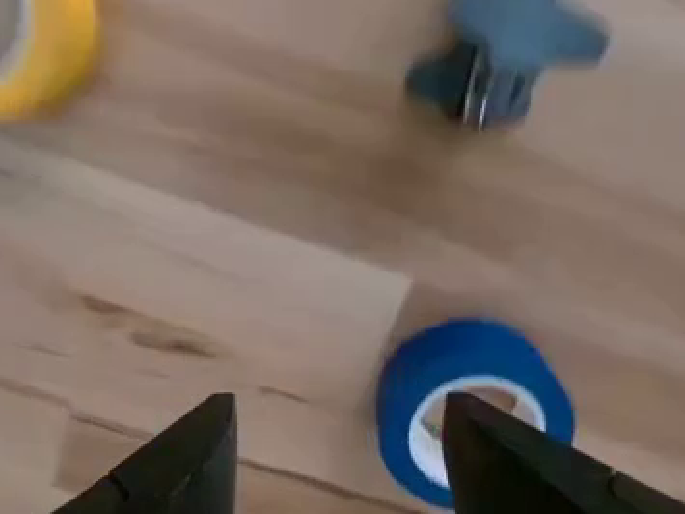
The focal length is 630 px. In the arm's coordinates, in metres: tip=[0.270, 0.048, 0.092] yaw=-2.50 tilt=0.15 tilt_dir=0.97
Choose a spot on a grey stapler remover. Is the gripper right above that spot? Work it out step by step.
Grey stapler remover: pixel (504, 49)
Going straight down, the gripper lands at: (364, 244)
Offset right in the picture: about 0.034 m
Offset up in the picture: about 0.058 m
Picture right, in the arm's axes = (cos(yaw), sin(yaw)) = (cos(-2.50), sin(-2.50)) = (-0.801, -0.598)
Picture up, in the arm's axes = (-sin(yaw), cos(yaw)) = (0.598, -0.801)
Move = offset right * picture right + offset up * picture up = 0.034 * (-0.801, -0.598) + 0.058 * (0.598, -0.801) = (0.007, -0.067) m
New position = tip + move = (0.270, 0.048) + (0.007, -0.067) = (0.277, -0.019) m
Distance to move = sqrt(0.007^2 + (-0.067)^2) = 0.067 m
Lined up (within 0.02 m)? 0.067 >= 0.02, so no
